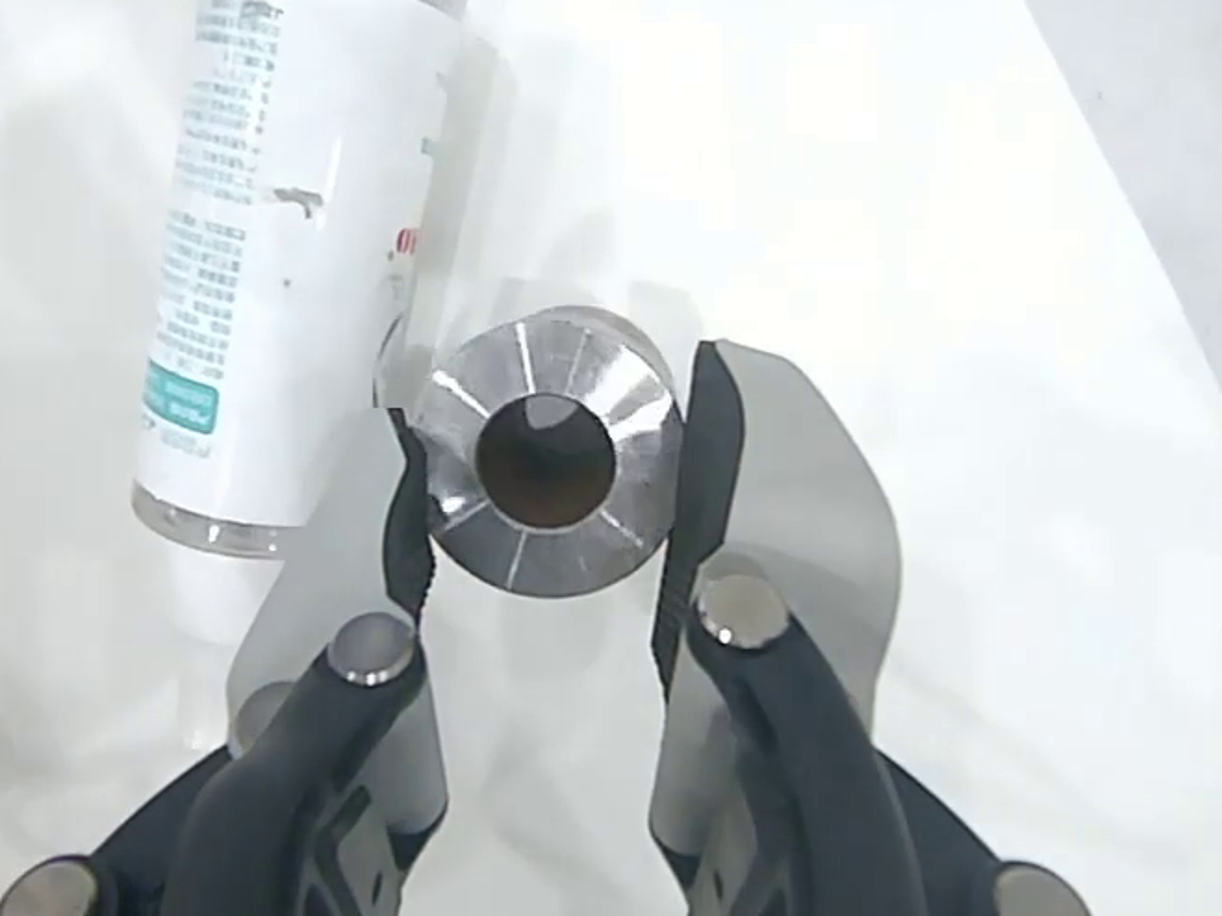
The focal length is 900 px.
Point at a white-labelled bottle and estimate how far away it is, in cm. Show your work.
Location: (290, 216)
Edge pixels: (165, 220), (415, 259)
Apparent size = √((415 − 165)² + (259 − 220)²) = 253 px
Physical size ≈ 3.6 cm
Depth = focal length × physical size ÷ apparent size = 900 × 3.6 ÷ 253 = 12.8 cm
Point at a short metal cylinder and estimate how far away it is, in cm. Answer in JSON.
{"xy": [533, 414], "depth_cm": 11.5}
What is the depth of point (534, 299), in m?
0.166
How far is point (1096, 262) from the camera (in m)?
0.156
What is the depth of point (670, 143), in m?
0.159
